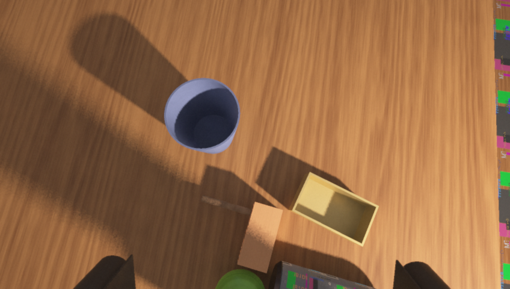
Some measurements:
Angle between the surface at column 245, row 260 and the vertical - 90°
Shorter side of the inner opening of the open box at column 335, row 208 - 4.4cm
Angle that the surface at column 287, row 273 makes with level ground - 48°
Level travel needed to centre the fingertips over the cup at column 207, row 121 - 12.4cm
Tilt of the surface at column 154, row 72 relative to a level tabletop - 0°
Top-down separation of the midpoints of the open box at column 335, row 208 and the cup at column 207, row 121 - 17.1cm
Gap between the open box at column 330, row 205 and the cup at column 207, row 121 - 9.6cm
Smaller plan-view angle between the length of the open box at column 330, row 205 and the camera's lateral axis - 27°
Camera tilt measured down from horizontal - 78°
